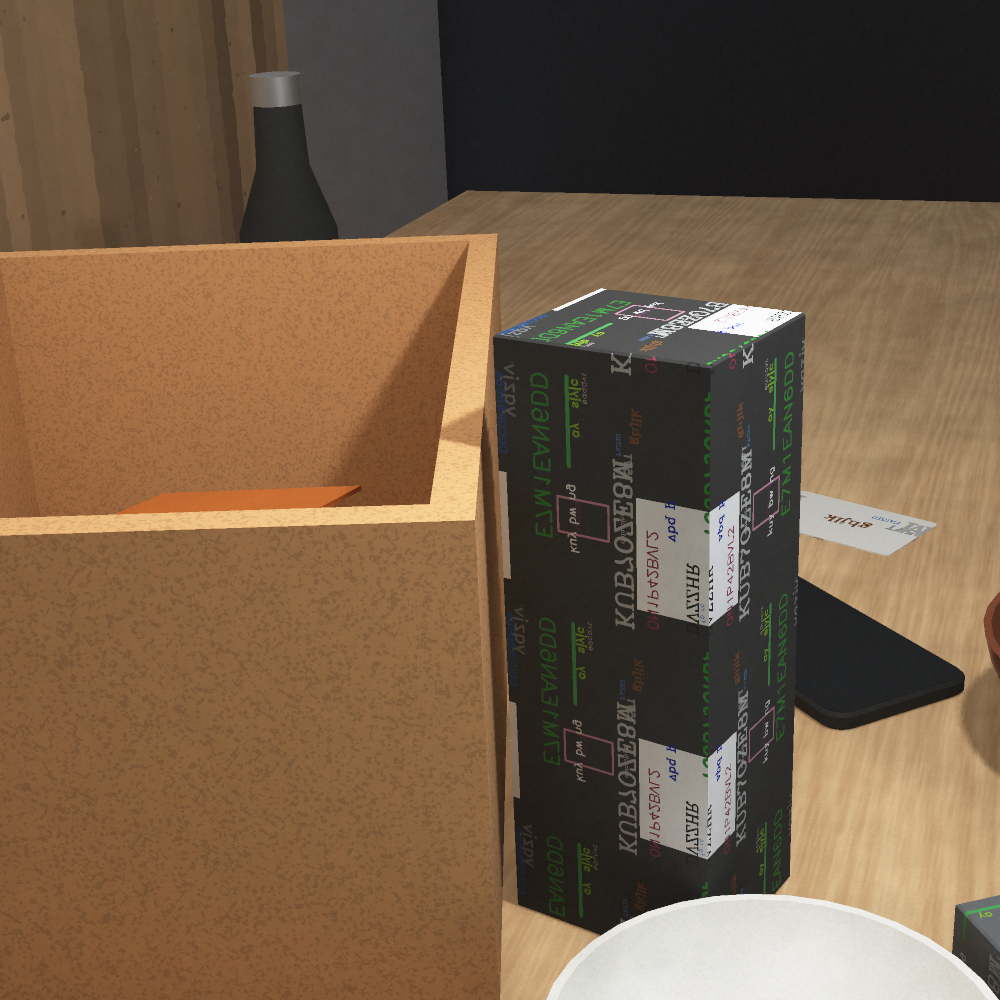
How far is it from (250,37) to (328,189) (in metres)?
1.955

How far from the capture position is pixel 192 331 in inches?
32.22

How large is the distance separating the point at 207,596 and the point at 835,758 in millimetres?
300

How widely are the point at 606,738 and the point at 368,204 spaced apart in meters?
3.391

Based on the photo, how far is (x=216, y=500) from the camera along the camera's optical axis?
736mm

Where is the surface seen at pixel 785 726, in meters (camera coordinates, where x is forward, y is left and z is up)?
(0.553, -0.097, -0.077)

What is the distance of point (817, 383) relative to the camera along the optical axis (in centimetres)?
111.9

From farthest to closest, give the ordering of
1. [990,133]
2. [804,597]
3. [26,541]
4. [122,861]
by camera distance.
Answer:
[990,133]
[804,597]
[122,861]
[26,541]

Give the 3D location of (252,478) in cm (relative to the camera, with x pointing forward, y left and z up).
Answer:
(84.7, 12.9, 1.1)

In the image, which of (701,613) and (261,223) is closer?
(701,613)

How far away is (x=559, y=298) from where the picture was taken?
1.366 meters

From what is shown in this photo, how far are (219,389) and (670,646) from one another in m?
0.398

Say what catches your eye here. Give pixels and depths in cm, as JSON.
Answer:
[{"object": "box", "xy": [650, 599], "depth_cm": 49.6}]

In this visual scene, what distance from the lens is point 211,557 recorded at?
18.23 inches

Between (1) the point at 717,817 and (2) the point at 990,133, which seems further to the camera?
(2) the point at 990,133

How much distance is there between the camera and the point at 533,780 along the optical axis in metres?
0.548

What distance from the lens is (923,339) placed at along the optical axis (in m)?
1.208

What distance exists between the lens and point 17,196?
1402 millimetres
